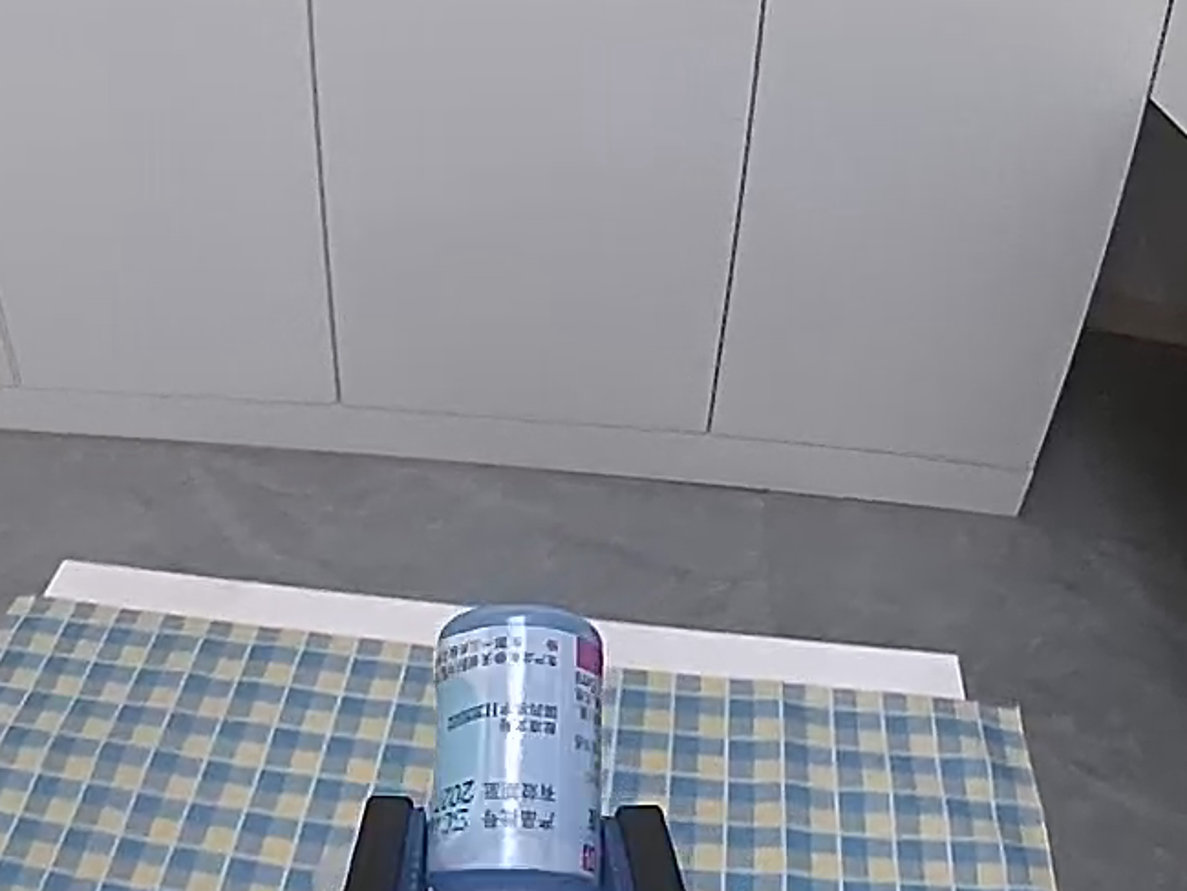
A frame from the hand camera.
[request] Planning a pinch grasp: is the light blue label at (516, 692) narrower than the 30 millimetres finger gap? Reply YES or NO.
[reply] YES
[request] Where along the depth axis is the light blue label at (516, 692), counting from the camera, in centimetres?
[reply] The camera sees the light blue label at (516, 692) at a depth of 11.9 centimetres.
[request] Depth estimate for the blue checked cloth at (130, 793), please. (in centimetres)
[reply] Seen from the camera, the blue checked cloth at (130, 793) lies at a depth of 54.9 centimetres.
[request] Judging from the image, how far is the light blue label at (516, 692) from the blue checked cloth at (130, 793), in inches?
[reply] The Euclidean distance from the light blue label at (516, 692) to the blue checked cloth at (130, 793) measures 18.9 inches.
